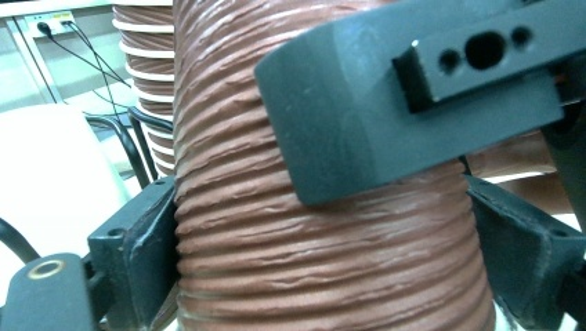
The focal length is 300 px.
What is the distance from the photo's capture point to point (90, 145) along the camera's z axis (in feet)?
0.545

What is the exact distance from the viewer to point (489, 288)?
6.4 cm

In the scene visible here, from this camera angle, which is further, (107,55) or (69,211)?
(107,55)

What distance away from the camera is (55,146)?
5.83 inches

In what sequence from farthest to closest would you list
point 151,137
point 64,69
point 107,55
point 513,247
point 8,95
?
point 107,55, point 64,69, point 8,95, point 151,137, point 513,247

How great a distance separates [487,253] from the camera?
74 mm

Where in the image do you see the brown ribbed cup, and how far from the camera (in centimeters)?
(311,242), 5.2 centimeters

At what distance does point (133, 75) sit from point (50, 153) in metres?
0.074

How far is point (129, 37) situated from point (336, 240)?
19.3 centimetres

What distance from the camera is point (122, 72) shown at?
1513 millimetres

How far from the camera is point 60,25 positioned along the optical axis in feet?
3.999

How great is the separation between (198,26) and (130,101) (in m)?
1.932

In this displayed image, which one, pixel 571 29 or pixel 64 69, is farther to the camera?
pixel 64 69

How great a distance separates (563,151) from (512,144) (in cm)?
2.6

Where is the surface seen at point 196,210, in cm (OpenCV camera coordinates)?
(-2.0, 0.9, 6.2)

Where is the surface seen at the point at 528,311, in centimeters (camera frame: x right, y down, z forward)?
(5.0, 3.1, 6.4)

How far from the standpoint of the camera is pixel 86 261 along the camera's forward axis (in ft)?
0.203

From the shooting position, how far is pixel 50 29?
1.200 meters
